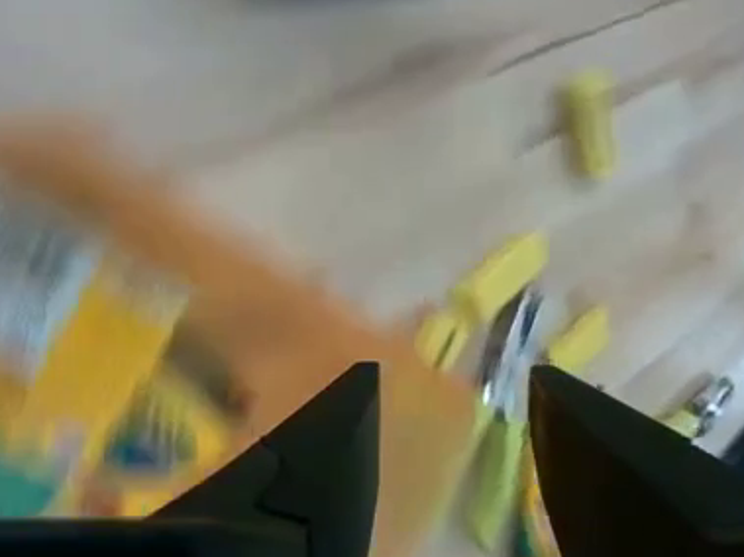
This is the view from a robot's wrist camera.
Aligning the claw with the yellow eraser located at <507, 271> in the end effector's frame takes 4.4 centimetres to the right and 4.9 centimetres down.
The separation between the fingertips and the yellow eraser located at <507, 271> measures 21.5 centimetres.
